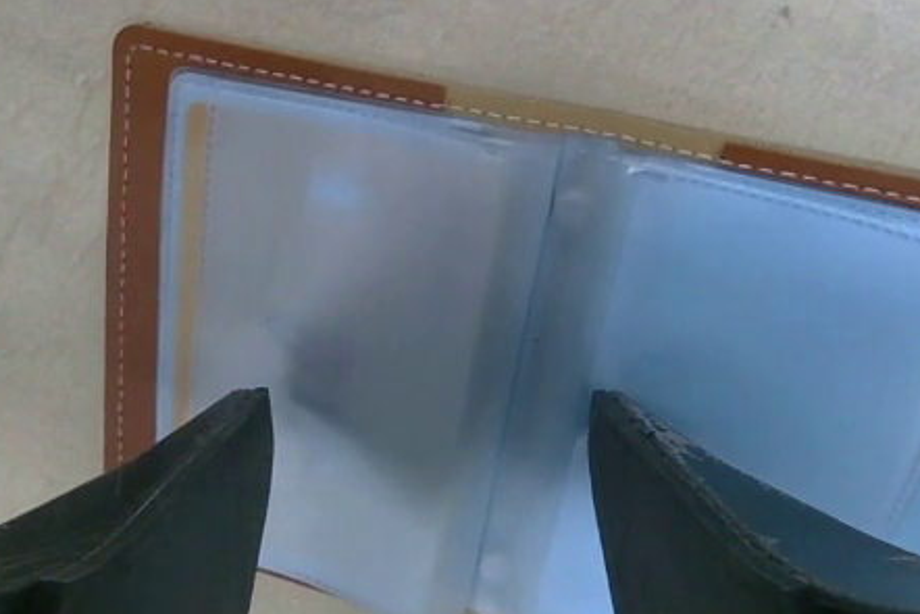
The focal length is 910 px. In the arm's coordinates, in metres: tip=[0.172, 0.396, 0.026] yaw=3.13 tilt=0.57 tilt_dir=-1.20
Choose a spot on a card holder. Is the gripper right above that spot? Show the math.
Card holder: pixel (431, 254)
Spot straight below the gripper: (440, 399)
Offset right in the image ≈ -0.001 m
Offset up in the image ≈ 0.026 m
Image right, in the arm's axes = (cos(yaw), sin(yaw)) = (cos(3.13), sin(3.13)) = (-1.000, 0.012)
Image up, in the arm's axes = (-sin(yaw), cos(yaw)) = (-0.012, -1.000)
Move = offset right · image right + offset up · image up = -0.001 · (-1.000, 0.012) + 0.026 · (-0.012, -1.000) = (0.001, -0.026) m
Target = tip + move = (0.172, 0.396) + (0.001, -0.026) = (0.173, 0.370) m
Length of the move = √(0.001² + (-0.026)²) = 0.026 m
Lined up (within 0.02 m)? 0.026 ≥ 0.02, so no
